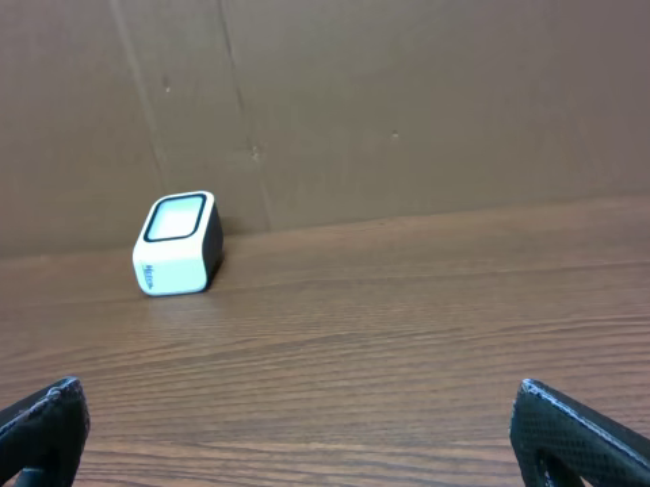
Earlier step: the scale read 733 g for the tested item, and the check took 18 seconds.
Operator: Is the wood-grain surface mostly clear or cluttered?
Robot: The surface is mostly clear.
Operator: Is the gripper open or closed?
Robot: Open
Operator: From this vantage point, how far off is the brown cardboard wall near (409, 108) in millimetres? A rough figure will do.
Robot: 568
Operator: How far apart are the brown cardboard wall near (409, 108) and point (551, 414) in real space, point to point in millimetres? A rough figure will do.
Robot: 530
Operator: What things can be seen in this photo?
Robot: A small white and black box-shaped object, a wood-grain surface, a brown wall and two dark gripper fingers
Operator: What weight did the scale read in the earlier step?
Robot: The scale read 733 g.
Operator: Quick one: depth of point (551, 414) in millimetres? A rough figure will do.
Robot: 83
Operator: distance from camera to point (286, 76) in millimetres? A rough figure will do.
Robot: 566
